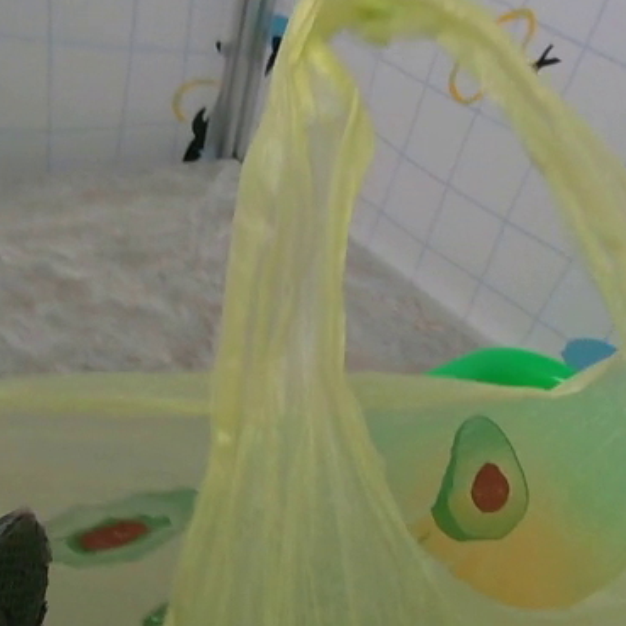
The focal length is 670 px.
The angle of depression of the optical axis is 33°.
